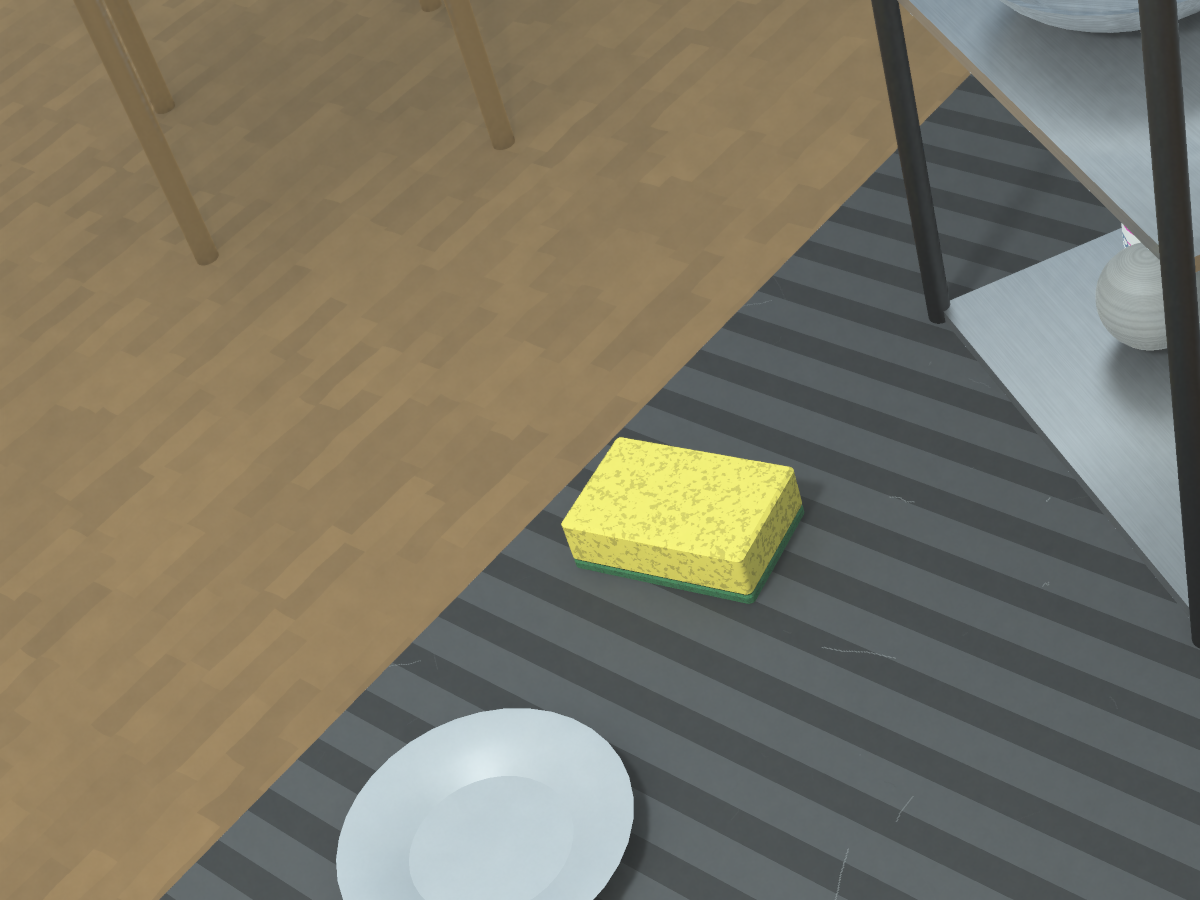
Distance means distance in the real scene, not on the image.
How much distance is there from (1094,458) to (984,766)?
19.4cm

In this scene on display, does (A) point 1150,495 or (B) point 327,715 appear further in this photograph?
(B) point 327,715

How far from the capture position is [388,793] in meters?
1.010

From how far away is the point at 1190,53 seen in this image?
92.6 cm

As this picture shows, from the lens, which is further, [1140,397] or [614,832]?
[1140,397]

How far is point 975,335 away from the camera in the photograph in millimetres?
1154

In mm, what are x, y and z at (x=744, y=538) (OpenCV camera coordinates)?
(72, 44, 1047)

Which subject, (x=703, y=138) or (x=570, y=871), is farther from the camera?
(x=703, y=138)

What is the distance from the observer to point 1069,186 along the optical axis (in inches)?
48.84

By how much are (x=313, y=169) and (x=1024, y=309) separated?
5.168 feet

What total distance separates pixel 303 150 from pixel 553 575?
1.624 m

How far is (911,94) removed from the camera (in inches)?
42.54

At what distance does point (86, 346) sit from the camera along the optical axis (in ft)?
7.998

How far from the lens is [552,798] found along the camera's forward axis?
995 mm

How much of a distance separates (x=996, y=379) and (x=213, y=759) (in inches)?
39.99

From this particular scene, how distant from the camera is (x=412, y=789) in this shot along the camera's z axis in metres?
1.012

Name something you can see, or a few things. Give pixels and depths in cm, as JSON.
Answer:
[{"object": "sponge", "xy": [684, 519], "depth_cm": 106.7}]

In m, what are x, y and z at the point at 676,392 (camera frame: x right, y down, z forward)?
(0.043, -0.033, 1.192)
